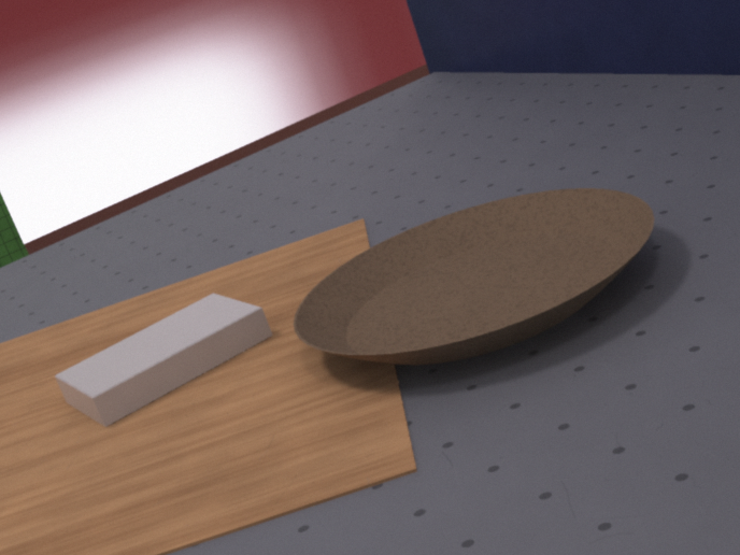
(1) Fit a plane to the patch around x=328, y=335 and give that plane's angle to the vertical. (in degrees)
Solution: 54°
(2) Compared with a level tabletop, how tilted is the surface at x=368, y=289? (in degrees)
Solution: 35°
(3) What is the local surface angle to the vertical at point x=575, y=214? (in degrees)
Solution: 54°
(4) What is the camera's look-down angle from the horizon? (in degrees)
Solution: 18°
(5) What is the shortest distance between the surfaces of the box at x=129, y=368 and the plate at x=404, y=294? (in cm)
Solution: 3.6 cm
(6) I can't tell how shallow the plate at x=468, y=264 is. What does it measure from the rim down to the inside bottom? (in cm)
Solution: 1.8 cm
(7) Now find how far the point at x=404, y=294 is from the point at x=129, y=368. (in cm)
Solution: 17.2 cm
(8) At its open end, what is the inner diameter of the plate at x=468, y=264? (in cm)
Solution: 20.9 cm
